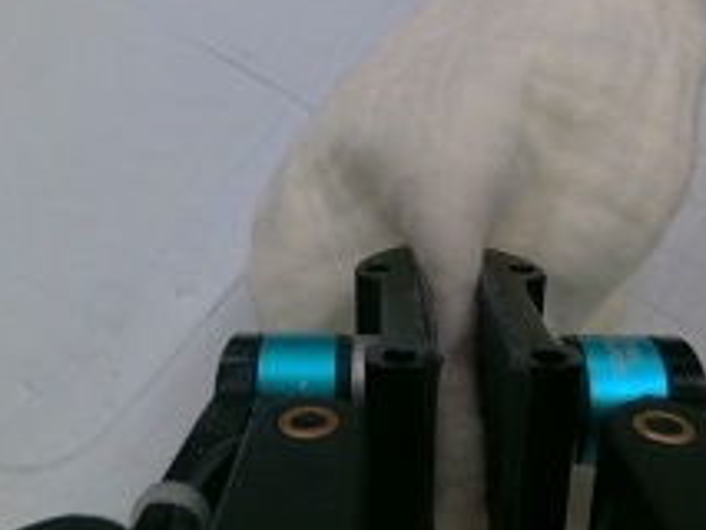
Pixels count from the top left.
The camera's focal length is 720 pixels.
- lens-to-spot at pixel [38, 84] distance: 258 mm.
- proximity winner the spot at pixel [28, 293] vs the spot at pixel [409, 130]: The spot at pixel [409, 130].
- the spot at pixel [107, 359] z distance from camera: 205 mm.
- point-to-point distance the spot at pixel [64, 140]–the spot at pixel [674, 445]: 227 mm.
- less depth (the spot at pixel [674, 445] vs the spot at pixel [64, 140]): The spot at pixel [674, 445].
